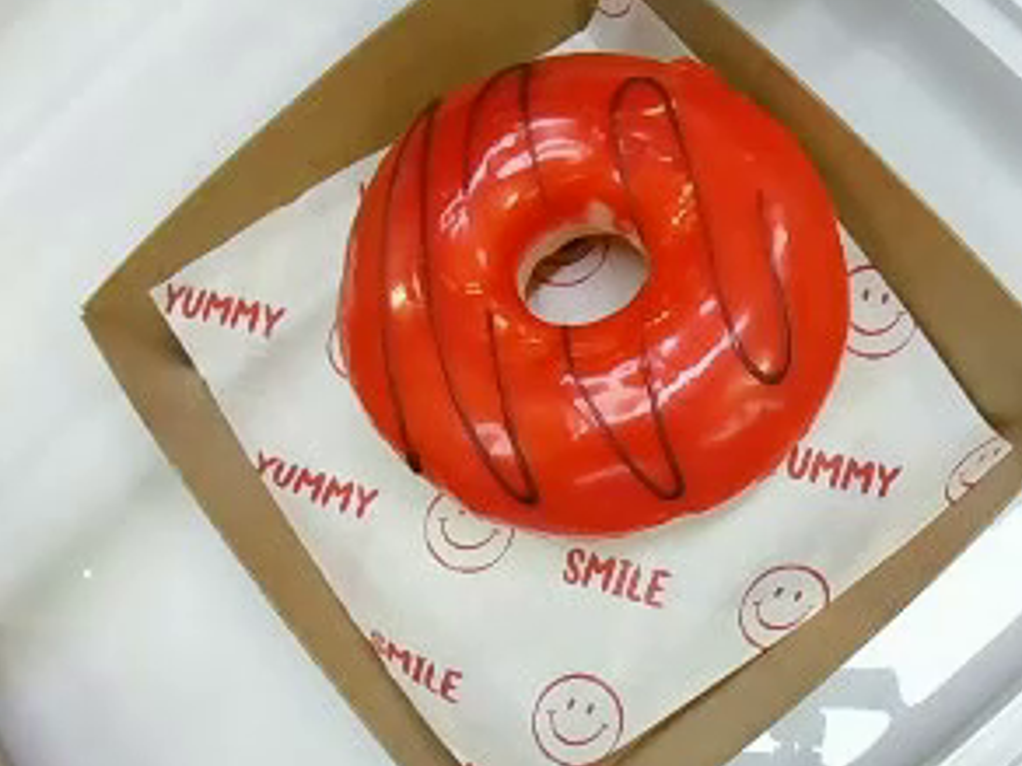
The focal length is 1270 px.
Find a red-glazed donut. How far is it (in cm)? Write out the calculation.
Pixel: (617, 424)
Edges: (341, 295), (845, 295)
Size in the image = 845 - 341 = 504 px
True size ≈ 9.0 cm
Depth = focal length × true size / size in the image = 1270 × 9.0 / 504 = 22.7 cm
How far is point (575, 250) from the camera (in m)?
0.248
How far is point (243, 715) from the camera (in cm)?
25.2
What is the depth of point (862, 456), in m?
0.236
